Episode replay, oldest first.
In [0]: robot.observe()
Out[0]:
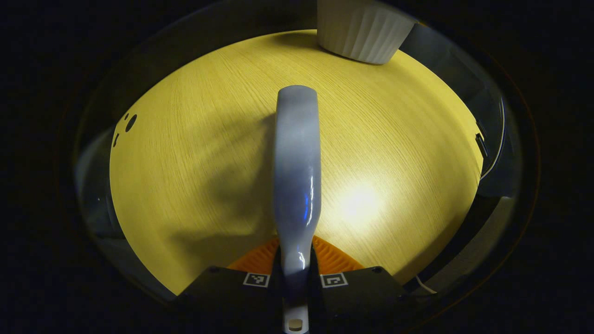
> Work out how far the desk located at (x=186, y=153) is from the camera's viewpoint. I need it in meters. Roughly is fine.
Around 0.15 metres.
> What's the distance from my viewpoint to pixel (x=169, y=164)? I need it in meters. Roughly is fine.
It's about 0.14 metres away.
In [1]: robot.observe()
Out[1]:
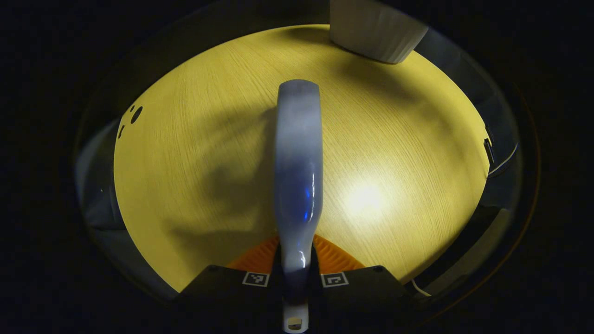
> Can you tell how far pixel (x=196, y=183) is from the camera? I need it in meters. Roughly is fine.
Depth: 0.15 metres.
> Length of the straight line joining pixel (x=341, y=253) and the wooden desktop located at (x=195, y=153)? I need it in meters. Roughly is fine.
Roughly 0.20 metres in a straight line.
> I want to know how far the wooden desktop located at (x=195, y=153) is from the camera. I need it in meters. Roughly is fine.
Looks like 0.16 metres.
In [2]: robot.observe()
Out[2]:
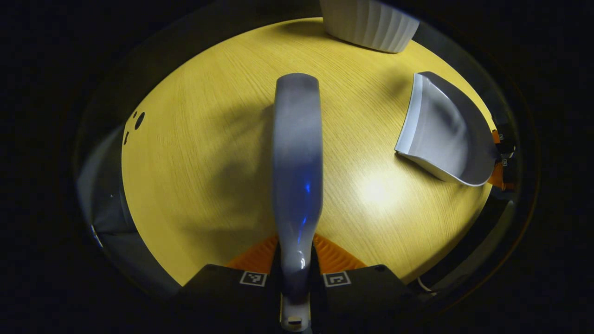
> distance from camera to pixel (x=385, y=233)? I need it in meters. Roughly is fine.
The depth is 0.13 metres.
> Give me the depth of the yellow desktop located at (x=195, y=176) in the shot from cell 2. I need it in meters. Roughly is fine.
Maybe 0.14 metres.
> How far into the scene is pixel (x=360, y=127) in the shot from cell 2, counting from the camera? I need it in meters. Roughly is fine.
I'd say 0.13 metres.
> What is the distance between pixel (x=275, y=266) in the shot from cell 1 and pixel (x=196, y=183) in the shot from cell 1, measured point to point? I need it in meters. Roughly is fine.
approx 0.14 metres
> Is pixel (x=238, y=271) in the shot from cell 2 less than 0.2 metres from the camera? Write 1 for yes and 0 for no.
1
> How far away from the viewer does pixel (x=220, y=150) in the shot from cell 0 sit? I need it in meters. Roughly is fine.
Around 0.15 metres.
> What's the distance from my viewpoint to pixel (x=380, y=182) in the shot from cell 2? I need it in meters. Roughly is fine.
Roughly 0.13 metres from the viewpoint.
